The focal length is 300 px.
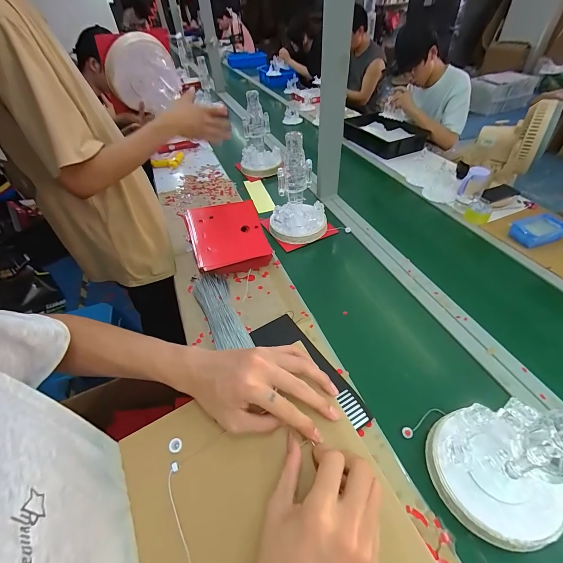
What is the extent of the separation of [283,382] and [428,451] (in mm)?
475

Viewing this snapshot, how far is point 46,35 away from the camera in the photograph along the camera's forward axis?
1.948 ft

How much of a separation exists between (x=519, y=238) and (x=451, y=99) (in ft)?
2.934

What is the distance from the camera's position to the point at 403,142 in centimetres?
139.2

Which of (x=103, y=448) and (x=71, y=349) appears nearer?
(x=103, y=448)

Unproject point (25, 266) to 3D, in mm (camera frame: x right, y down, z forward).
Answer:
(-1785, -108, 2084)

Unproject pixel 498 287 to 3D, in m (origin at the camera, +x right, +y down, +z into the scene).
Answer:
(0.804, 0.021, 1.108)

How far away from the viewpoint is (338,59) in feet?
2.828

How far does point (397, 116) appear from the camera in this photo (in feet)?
5.016

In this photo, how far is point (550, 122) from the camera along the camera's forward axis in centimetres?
89.5

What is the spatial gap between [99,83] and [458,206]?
1.825m

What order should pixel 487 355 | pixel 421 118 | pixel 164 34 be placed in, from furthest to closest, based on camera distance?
pixel 421 118 > pixel 164 34 > pixel 487 355

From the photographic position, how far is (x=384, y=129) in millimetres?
1666

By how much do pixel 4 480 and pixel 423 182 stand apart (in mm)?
1411

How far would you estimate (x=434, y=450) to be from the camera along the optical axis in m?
0.563

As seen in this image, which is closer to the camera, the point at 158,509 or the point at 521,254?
the point at 158,509

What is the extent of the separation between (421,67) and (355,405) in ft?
5.171

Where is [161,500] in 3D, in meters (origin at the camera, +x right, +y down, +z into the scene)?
(-0.113, 0.206, 0.280)

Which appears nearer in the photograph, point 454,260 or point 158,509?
point 158,509

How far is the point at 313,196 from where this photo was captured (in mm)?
1301

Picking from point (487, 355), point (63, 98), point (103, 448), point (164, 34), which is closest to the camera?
point (103, 448)

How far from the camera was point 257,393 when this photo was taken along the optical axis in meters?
0.268

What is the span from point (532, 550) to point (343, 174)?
1381 mm
